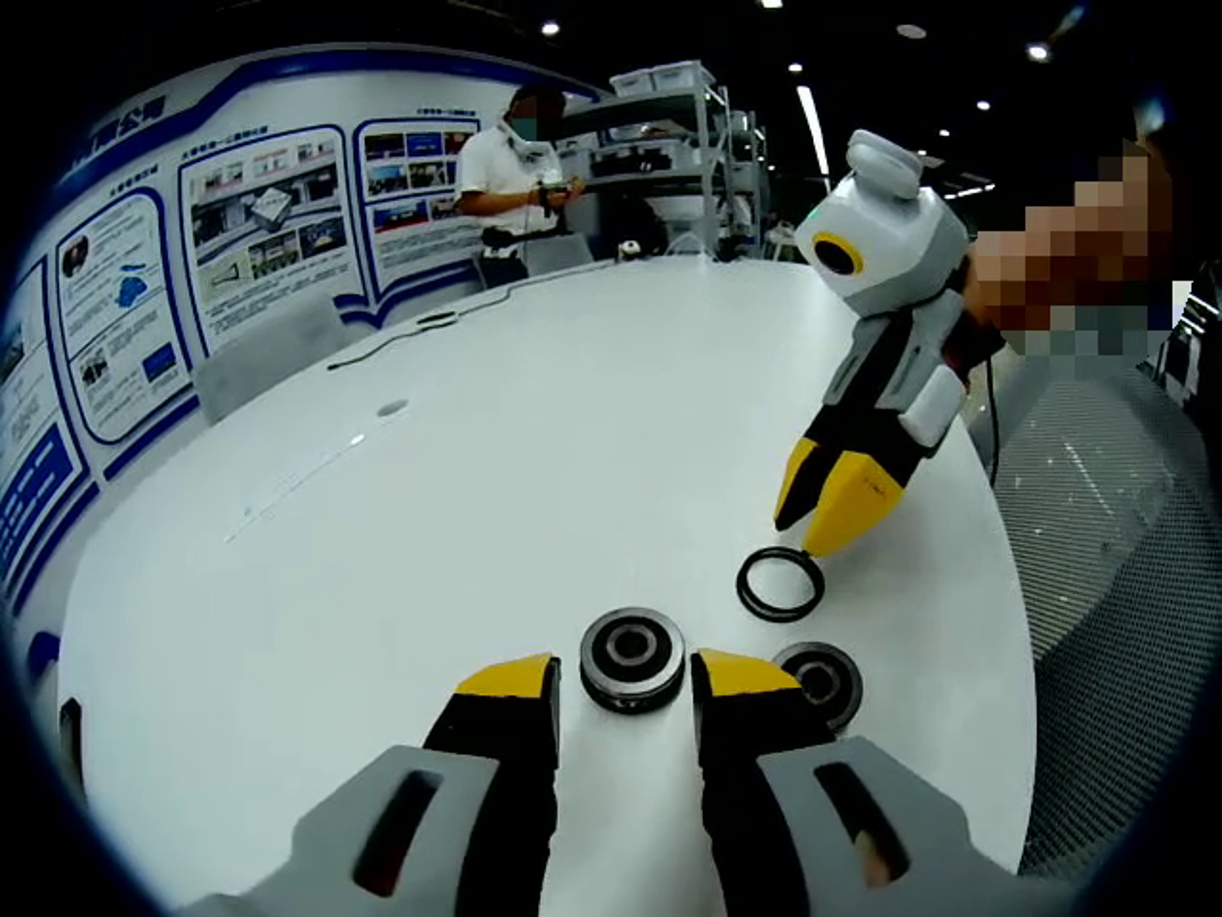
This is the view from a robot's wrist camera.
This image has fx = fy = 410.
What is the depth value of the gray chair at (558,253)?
56.6 inches
